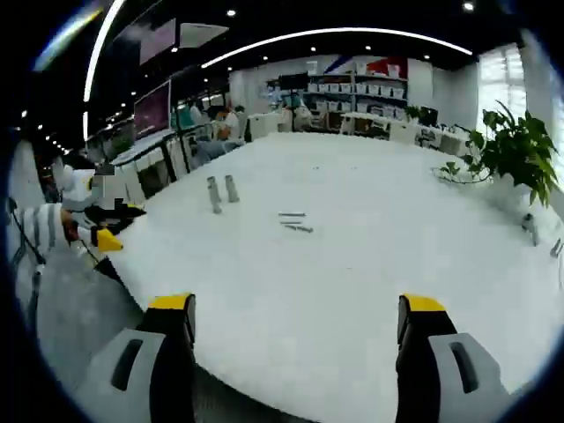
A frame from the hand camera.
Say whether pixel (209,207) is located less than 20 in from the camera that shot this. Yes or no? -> Yes.
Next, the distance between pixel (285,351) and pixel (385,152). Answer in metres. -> ~0.806 m.
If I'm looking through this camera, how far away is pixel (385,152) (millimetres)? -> ~707 mm.
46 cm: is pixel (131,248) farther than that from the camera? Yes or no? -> No.
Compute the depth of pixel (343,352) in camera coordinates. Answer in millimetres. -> ~144 mm.
